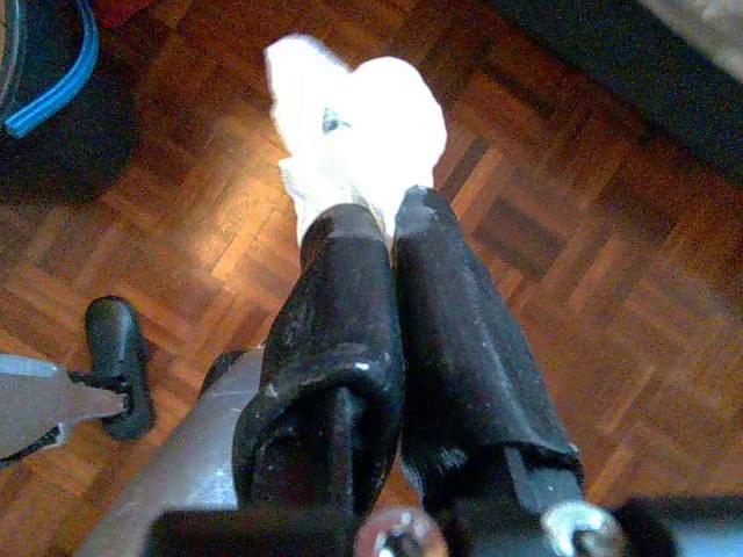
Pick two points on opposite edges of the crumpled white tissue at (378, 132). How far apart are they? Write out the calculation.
Physical size ≈ 3.6 cm
Endpoints: (283, 143), (445, 125)
Size in the image = √((445 - 283)² + (143 - 125)²) = 163 px
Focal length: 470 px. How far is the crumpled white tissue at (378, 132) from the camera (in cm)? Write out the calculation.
Distance = focal length · physical size / size in the image = 470 · 3.6 / 163 = 10.4 cm
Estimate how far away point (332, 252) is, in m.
0.063
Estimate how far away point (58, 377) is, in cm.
42.4
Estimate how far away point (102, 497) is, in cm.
65.5
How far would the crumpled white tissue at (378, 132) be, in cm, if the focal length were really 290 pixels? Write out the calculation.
Distance = focal length · physical size / size in the image = 290 · 3.6 / 163 = 6.4 cm
